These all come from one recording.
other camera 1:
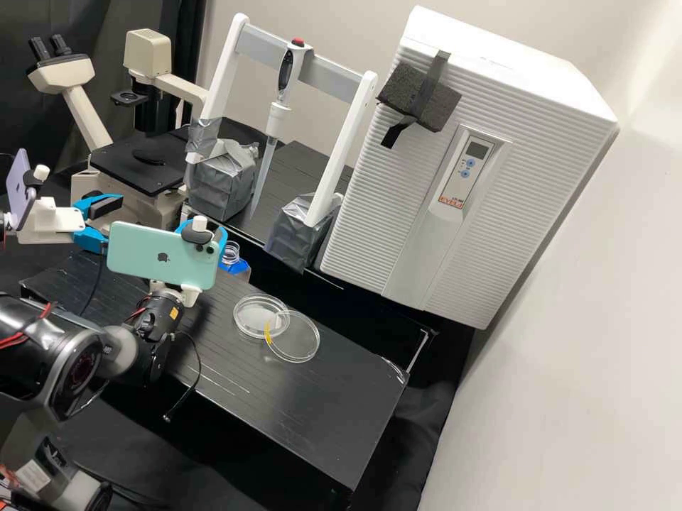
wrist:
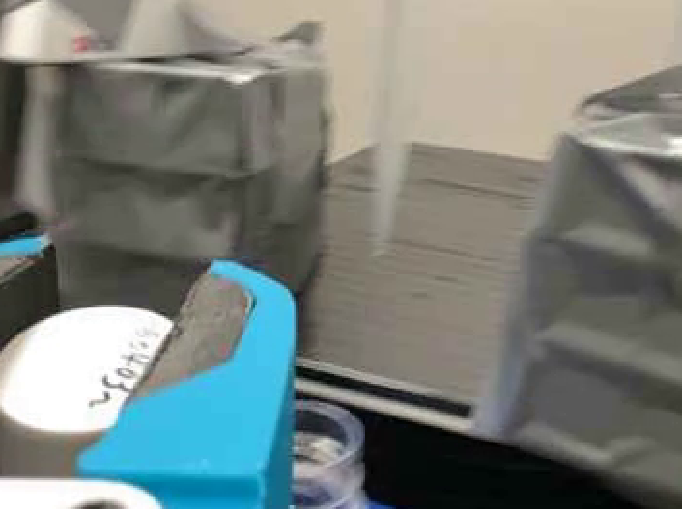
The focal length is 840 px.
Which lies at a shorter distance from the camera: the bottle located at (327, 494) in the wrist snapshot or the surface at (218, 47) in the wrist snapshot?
the bottle located at (327, 494) in the wrist snapshot
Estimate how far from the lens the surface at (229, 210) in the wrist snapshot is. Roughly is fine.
0.34 m
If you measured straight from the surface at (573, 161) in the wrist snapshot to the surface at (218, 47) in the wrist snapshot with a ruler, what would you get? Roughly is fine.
0.19 m
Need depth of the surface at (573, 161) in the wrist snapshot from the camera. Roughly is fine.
0.26 m
